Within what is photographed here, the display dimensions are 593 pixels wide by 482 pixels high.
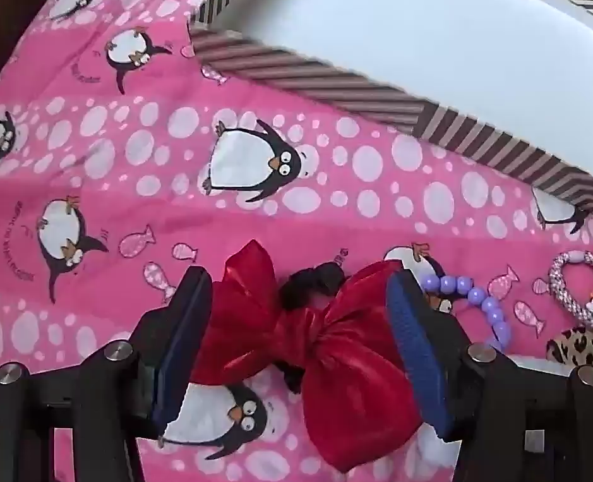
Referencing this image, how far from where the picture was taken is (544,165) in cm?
18.6

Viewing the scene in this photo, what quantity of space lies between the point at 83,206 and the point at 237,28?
0.155 m

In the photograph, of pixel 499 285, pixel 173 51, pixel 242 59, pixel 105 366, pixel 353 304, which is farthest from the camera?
pixel 173 51

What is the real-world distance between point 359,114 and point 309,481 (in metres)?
0.197

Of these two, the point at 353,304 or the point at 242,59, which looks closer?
the point at 353,304

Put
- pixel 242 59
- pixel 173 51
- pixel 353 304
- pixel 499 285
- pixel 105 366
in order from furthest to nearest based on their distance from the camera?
pixel 173 51 > pixel 242 59 > pixel 499 285 > pixel 353 304 > pixel 105 366

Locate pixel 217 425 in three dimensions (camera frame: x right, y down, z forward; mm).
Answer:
(-36, 87, 165)

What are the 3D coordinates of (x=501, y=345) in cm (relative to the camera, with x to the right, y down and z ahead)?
(10.3, 5.6, 17.4)

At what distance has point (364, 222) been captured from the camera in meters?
0.198

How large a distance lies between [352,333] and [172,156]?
136 mm

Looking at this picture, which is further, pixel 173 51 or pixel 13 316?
pixel 173 51

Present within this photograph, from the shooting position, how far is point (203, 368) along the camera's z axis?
0.512ft

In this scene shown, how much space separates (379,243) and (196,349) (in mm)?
121

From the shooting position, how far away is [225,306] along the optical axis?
0.535 ft

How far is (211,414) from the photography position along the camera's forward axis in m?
0.167

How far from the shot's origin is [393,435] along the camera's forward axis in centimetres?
13.0

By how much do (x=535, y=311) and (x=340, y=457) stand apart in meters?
0.131

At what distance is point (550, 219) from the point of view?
0.199 meters

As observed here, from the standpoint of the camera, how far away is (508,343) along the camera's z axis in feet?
0.575

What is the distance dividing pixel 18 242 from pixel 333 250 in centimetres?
18.3

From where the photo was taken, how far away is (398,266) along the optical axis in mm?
157

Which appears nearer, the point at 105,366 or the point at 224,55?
the point at 105,366

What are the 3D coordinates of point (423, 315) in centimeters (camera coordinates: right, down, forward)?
(3.2, 2.0, 9.6)
